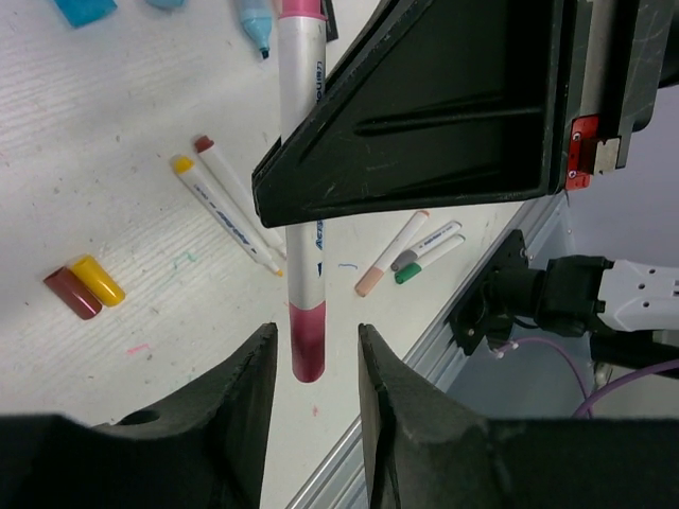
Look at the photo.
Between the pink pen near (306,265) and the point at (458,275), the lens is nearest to the pink pen near (306,265).
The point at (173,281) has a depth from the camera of 0.267 meters.
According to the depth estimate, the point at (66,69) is 0.217 meters from the camera.
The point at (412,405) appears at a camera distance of 0.078 meters.
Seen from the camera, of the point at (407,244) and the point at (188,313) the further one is the point at (407,244).
